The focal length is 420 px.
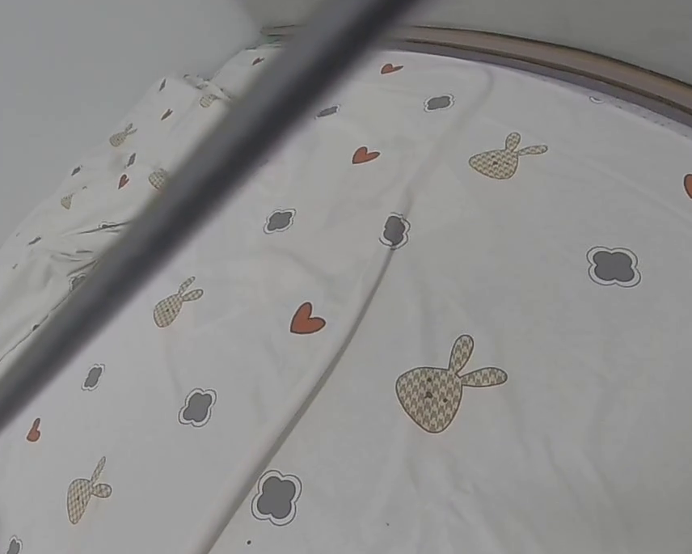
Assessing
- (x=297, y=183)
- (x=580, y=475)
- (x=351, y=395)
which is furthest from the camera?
(x=297, y=183)

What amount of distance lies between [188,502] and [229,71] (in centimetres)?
117.5

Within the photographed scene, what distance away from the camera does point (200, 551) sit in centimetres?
28.8

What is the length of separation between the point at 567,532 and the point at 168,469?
1.155ft

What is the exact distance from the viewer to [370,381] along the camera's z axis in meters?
0.356

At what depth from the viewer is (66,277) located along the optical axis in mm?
712

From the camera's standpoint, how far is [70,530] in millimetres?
341

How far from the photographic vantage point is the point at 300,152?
671mm

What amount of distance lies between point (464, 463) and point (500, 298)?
0.149 meters

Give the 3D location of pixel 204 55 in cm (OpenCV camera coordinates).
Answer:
(-38.3, -69.1, 121.4)

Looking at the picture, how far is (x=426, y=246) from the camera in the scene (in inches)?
17.30

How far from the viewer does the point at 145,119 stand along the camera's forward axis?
1.039 m

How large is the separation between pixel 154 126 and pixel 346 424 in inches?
36.55

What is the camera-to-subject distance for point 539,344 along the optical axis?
328 mm

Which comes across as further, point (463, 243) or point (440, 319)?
point (463, 243)

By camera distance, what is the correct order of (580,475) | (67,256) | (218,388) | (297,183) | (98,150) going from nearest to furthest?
(580,475) < (218,388) < (297,183) < (67,256) < (98,150)

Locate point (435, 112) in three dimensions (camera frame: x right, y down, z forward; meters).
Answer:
(0.128, -0.228, 0.604)

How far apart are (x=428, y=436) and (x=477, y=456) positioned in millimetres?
40

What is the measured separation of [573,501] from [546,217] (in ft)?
0.859

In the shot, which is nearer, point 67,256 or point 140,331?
point 140,331

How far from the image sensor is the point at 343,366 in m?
0.375

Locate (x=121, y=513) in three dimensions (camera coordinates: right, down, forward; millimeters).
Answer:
(-225, 235, 337)

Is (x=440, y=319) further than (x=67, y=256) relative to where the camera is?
No
